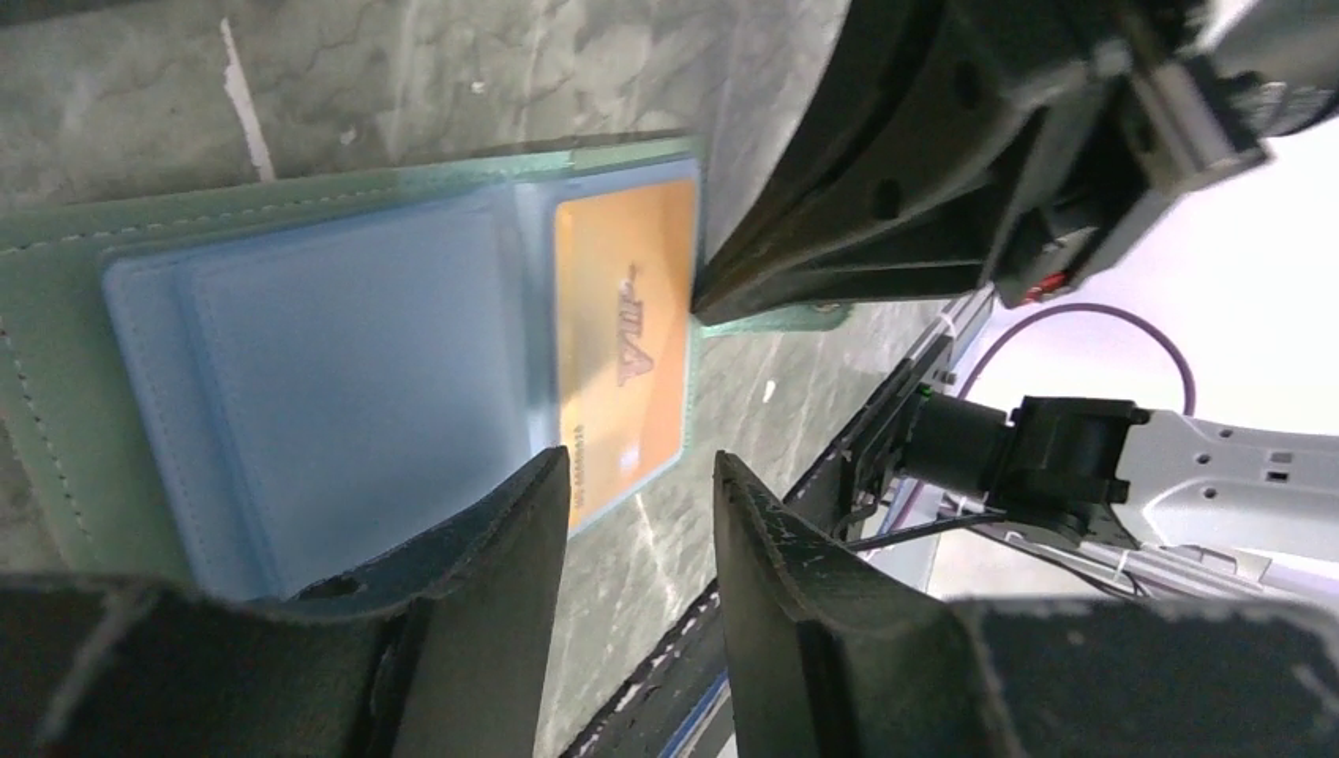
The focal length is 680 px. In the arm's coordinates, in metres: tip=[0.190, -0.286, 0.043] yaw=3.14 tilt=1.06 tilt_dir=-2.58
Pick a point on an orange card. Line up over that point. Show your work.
Orange card: at (626, 232)
Going straight down, the gripper lands at: (544, 429)
Gap right in the image ≈ 0.029 m
Gap up in the image ≈ 0.042 m
Image right, in the arm's axes = (cos(yaw), sin(yaw)) = (cos(3.14), sin(3.14)) = (-1.000, 0.002)
Image up, in the arm's axes = (-sin(yaw), cos(yaw)) = (-0.002, -1.000)
Move = gap right × image right + gap up × image up = 0.029 × (-1.000, 0.002) + 0.042 × (-0.002, -1.000) = (-0.029, -0.042) m
Target = tip + move = (0.190, -0.286) + (-0.029, -0.042) = (0.161, -0.328) m
Distance to move = √((-0.029)² + (-0.042)²) = 0.051 m
Lined up already (within 0.02 m)? 0.051 ≥ 0.02, so no
